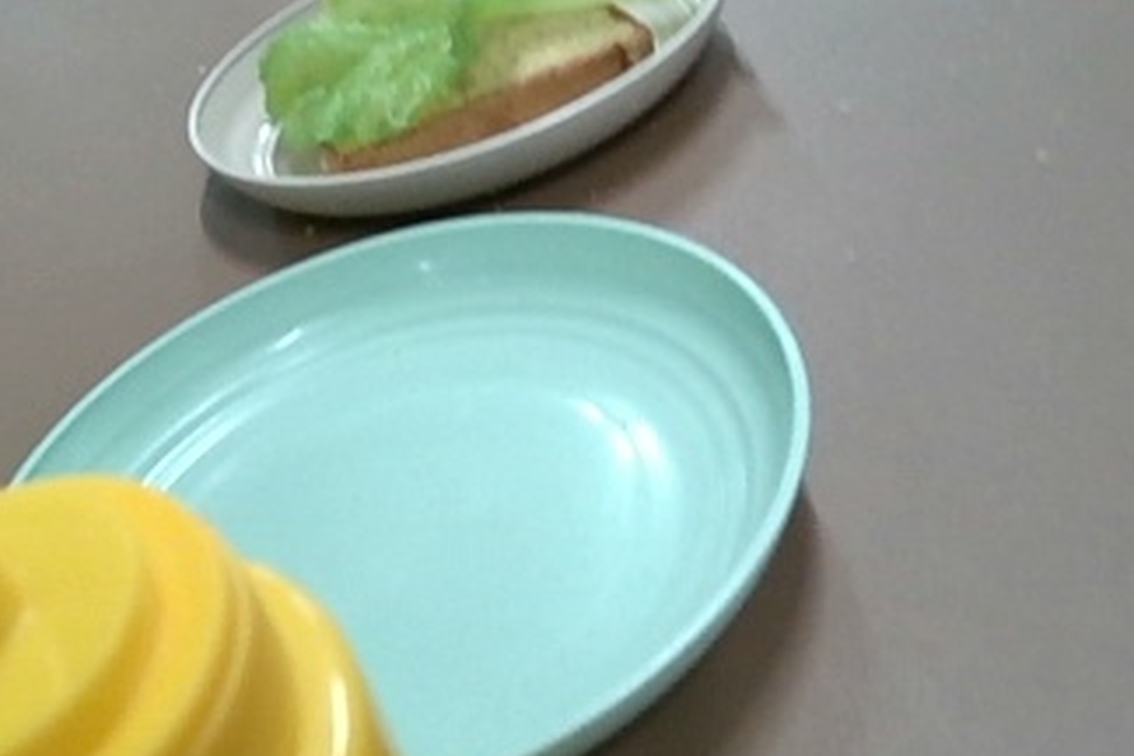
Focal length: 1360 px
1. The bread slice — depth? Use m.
0.449
